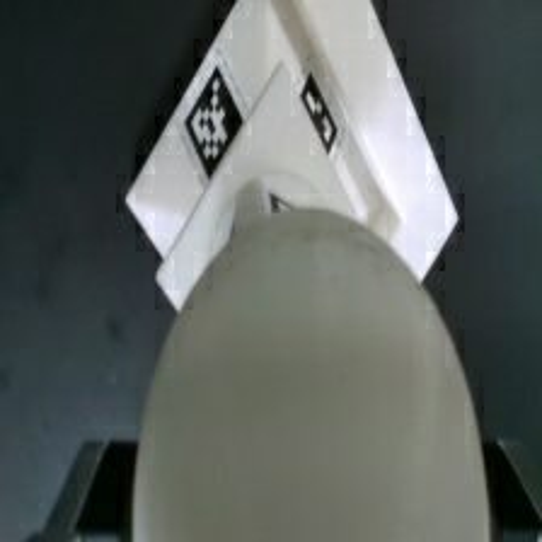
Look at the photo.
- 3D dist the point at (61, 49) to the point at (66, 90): 1.0 centimetres
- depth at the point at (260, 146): 12.2 centimetres
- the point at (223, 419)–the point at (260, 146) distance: 6.8 centimetres
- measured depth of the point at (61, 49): 16.4 centimetres
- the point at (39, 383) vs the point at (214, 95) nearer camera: the point at (214, 95)
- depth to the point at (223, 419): 6.5 centimetres
